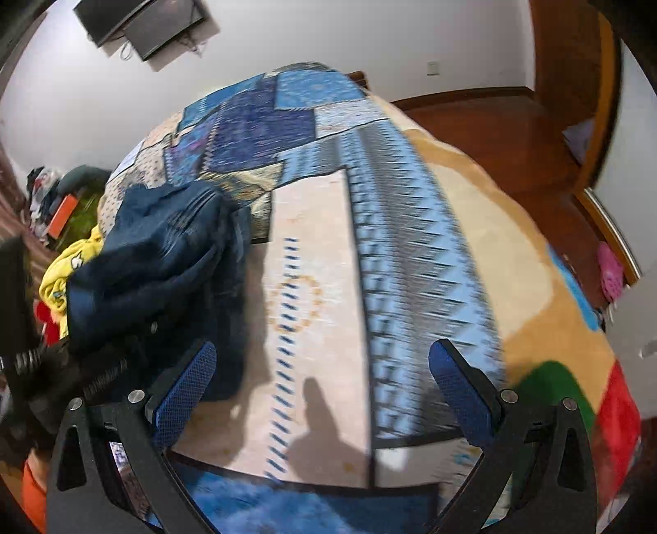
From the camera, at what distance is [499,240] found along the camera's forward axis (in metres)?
0.160

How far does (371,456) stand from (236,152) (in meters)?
0.468

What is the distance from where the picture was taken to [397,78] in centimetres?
109.5

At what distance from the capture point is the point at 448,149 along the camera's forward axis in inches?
9.38

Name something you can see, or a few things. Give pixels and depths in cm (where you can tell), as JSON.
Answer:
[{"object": "bedspread", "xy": [312, 254], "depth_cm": 21.7}, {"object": "yellow blanket", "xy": [70, 267]}, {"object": "TV", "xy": [135, 24]}, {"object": "jeans", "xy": [164, 246]}]

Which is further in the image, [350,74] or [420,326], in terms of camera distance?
[350,74]

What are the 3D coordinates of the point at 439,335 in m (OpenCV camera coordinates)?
(0.074, 0.040, 0.140)

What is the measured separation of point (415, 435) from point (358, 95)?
577 millimetres

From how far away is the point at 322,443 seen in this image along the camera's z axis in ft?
0.429

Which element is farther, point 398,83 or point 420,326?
point 398,83

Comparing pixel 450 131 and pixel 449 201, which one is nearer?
pixel 449 201

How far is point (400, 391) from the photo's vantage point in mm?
135

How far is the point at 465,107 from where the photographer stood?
1112 mm

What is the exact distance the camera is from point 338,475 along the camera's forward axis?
11.5cm

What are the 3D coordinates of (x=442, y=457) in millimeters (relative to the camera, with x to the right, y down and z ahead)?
(69, 105, 102)

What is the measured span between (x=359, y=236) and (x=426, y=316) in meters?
0.087

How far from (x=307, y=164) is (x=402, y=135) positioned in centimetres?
13.1

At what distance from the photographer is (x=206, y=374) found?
0.306ft
